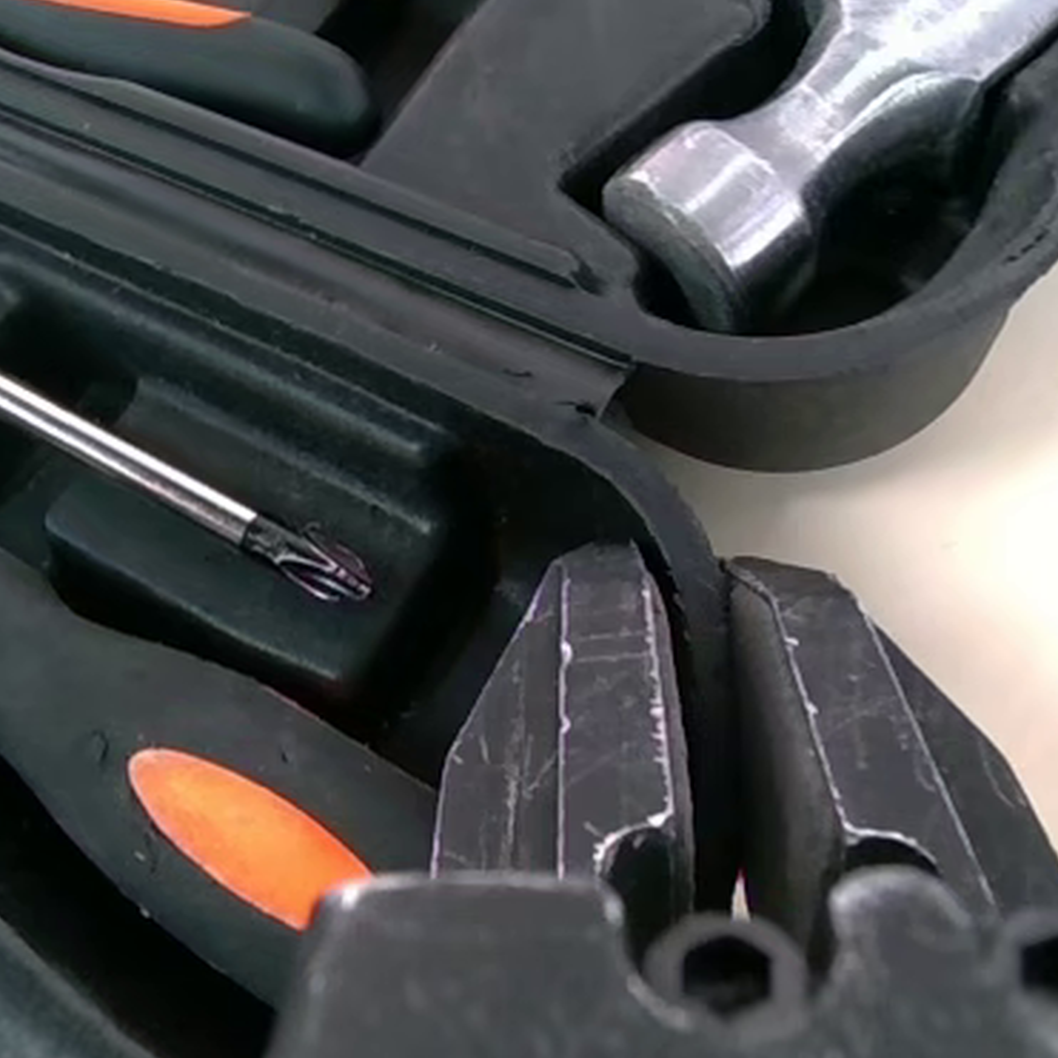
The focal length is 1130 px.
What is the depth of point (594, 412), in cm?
9.9
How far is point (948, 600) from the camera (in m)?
0.124
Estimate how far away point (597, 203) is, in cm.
12.5
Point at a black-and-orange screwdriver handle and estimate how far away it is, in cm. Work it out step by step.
Location: (221, 802)
Edge pixels: (74, 839), (197, 660)
Size in the image = √((197 - 74)² + (839 - 660)²) = 217 px
Actual size ≈ 1.9 cm
Depth = focal length · actual size / size in the image = 1130 · 1.9 / 217 = 9.9 cm
